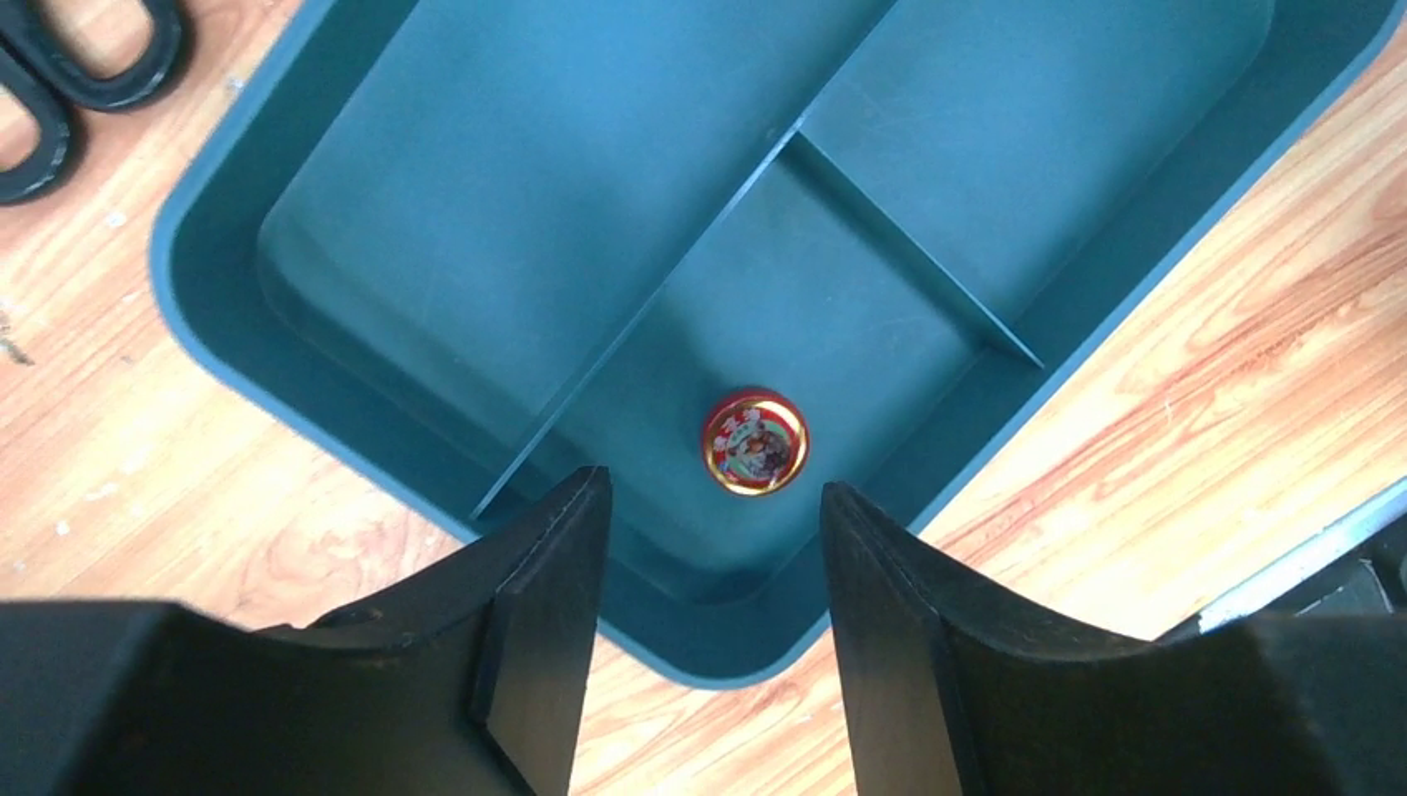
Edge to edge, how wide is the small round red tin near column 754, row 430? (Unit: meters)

Approximately 0.026 m.

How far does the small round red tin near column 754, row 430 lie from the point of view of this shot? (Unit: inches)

Approximately 6.6 in.

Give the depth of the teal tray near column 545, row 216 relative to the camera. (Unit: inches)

Approximately 6.3 in.

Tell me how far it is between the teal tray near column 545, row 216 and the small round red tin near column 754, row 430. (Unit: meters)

Approximately 0.068 m.

